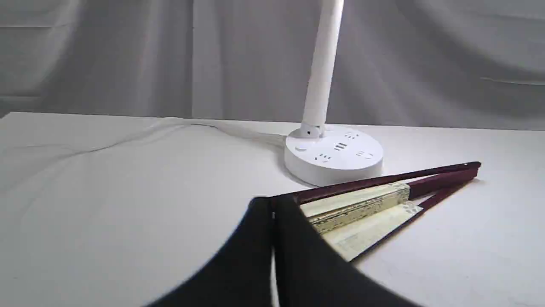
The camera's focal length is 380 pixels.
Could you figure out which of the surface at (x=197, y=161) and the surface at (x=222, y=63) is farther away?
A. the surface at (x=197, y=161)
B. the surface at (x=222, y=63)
B
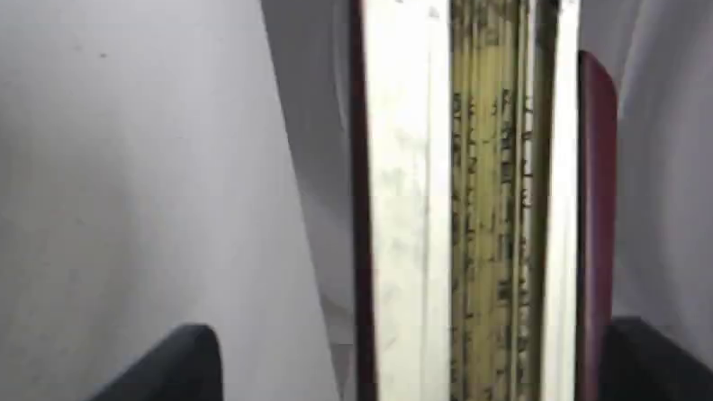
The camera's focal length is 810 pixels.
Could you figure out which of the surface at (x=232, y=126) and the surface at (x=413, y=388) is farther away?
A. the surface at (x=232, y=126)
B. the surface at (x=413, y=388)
A
